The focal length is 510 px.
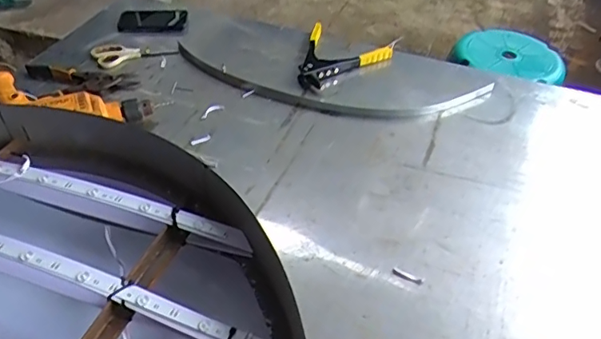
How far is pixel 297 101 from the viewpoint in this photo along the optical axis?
1.080 m

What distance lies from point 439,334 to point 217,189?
0.352 meters

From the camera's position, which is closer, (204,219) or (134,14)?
(204,219)

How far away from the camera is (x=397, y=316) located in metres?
0.700

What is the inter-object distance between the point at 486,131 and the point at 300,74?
0.417 meters

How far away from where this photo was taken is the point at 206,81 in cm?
113.3

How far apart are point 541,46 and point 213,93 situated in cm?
87.9

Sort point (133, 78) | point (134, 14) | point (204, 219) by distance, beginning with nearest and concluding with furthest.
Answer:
point (204, 219) < point (133, 78) < point (134, 14)

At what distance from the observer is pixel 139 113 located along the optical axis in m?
0.987

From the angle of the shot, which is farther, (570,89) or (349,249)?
(570,89)

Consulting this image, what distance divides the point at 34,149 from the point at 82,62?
419 mm

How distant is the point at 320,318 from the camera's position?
681 millimetres

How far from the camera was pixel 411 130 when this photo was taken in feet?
3.458

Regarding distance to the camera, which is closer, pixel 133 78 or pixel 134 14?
pixel 133 78

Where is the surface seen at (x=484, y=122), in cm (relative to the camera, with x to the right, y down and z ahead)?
(37.6, -9.6, 104.3)

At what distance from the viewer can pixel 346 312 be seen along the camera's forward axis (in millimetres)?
698

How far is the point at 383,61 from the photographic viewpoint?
125.2 centimetres

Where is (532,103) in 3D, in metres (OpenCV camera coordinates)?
(0.497, -0.141, 1.093)

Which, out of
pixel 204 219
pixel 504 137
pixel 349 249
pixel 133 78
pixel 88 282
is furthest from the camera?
pixel 133 78

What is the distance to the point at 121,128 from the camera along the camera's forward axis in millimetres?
771

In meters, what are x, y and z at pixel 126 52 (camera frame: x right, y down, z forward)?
(-0.414, -0.279, 1.216)

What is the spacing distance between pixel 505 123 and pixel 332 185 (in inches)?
16.42

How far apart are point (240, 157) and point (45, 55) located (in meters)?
0.641
